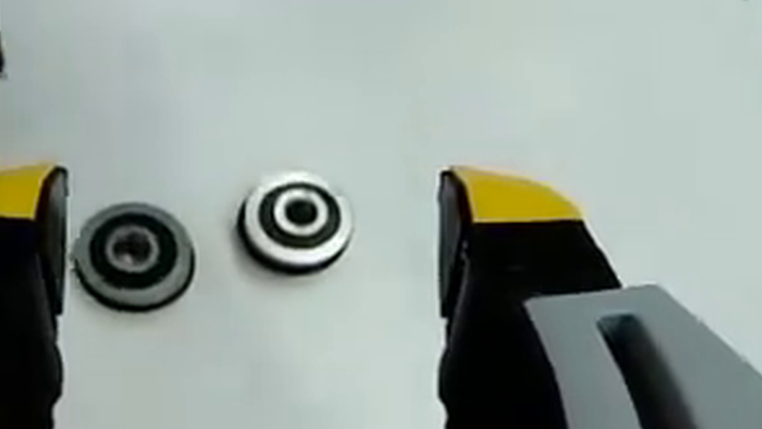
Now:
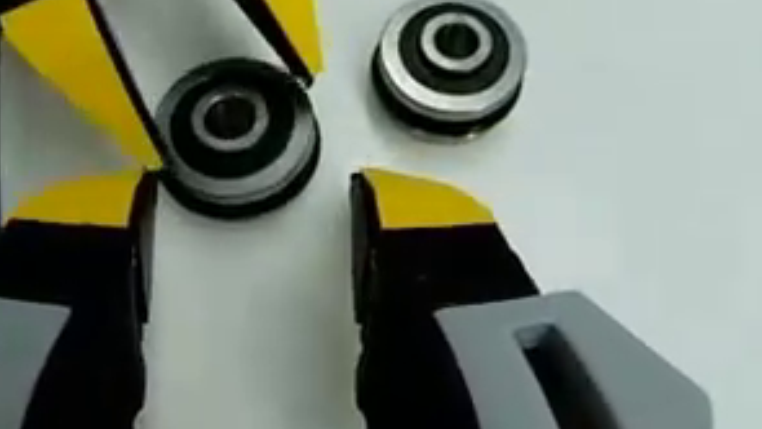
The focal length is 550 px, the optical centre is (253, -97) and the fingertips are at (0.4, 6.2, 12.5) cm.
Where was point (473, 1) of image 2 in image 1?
[320, 181]
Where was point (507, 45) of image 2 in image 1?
[341, 218]
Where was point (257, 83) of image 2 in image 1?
[152, 225]
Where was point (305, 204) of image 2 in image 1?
[183, 310]
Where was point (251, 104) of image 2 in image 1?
[148, 241]
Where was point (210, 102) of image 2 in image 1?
[119, 235]
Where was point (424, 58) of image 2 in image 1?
[276, 223]
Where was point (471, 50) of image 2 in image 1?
[312, 219]
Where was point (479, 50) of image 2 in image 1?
[317, 219]
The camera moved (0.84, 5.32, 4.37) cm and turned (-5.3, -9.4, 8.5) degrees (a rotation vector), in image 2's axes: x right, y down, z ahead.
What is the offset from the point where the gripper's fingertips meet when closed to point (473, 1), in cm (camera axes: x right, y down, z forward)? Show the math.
Same point in image 1: (320, 181)
Lens distortion: too large to triangulate
Estimated depth ~ 14.7 cm
Right of the camera ~ 6.3 cm
Down from the camera ~ 2.8 cm
From the fingertips = (right, down, depth) - fingertips = (6.3, 2.8, 14.7) - (0.4, 6.2, 12.5) = (5.9, -3.4, 2.2) cm
Between the fingers? no
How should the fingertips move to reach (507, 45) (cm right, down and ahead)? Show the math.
Same point in image 1: (341, 218)
Lens distortion: too large to triangulate
Estimated depth ~ 13.2 cm
Right of the camera ~ 6.8 cm
Down from the camera ~ 3.8 cm
From the fingertips = (right, down, depth) - fingertips = (6.8, 3.8, 13.2) - (0.4, 6.2, 12.5) = (6.4, -2.4, 0.7) cm
Between the fingers? no
